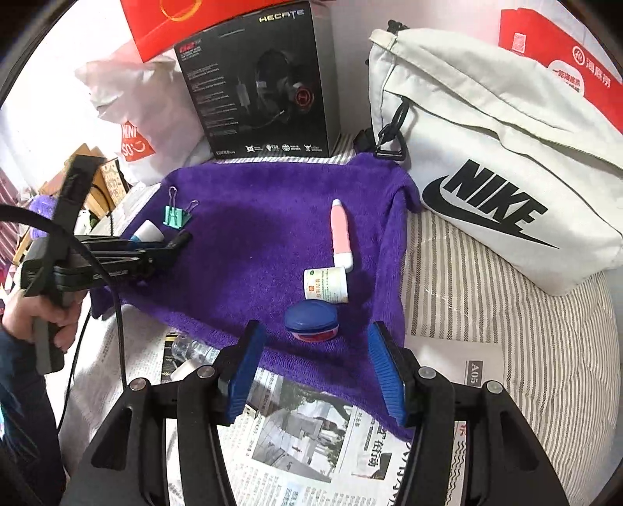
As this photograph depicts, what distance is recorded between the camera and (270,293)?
206 millimetres

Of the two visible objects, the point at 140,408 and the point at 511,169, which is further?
the point at 511,169

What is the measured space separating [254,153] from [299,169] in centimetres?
14.1

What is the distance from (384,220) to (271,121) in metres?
0.22

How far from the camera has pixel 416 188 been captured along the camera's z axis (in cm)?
21.9

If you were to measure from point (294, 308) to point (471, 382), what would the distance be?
145 mm

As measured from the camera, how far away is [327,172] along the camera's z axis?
253 mm

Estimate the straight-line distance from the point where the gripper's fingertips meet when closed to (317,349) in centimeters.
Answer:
5.1

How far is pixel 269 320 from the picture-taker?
0.19 m

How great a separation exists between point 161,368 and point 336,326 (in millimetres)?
164

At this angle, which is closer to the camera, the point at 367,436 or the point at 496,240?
the point at 367,436

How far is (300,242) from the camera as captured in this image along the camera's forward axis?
23.3cm

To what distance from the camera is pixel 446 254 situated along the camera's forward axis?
211mm

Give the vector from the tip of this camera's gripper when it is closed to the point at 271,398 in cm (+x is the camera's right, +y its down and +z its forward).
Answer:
(-3.5, 6.4, 2.9)

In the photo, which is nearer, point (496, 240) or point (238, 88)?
point (496, 240)

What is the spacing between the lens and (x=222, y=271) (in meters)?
0.23

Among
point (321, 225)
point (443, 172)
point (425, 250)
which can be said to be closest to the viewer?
point (443, 172)

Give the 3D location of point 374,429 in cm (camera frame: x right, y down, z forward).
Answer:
(4.1, 11.6, 13.6)

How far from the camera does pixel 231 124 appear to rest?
1.010ft

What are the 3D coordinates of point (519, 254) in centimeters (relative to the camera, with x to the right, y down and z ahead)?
(19.3, -1.0, 16.7)

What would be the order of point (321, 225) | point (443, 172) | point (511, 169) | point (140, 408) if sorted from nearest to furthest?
point (140, 408) < point (511, 169) < point (443, 172) < point (321, 225)

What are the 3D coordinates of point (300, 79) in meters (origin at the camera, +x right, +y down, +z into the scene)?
(-0.020, -0.230, 0.232)

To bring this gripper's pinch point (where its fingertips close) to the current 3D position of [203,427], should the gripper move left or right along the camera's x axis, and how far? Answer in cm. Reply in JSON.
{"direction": "left", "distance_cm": 3.2}

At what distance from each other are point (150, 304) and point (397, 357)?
0.663ft

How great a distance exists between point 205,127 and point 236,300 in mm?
305

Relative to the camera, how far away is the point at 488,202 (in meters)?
0.16

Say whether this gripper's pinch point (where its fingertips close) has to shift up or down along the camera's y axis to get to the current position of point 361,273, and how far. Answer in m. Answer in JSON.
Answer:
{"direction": "up", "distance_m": 0.029}
